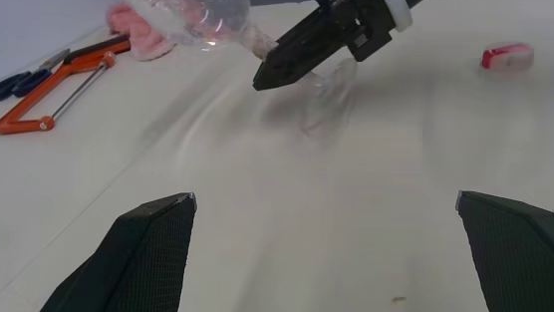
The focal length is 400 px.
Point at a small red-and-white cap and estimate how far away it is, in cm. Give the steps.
Location: (505, 57)
Endpoints: (507, 44), (507, 71)
Size in pixels = 71 - 44 = 27 px
Actual size ≈ 2.3 cm
Distance from the camera = focal length · actual size / size in pixels = 400 · 2.3 / 27 = 34.1 cm
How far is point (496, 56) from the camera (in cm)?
32.9
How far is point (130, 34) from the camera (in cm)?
60.5
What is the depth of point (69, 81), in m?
0.548
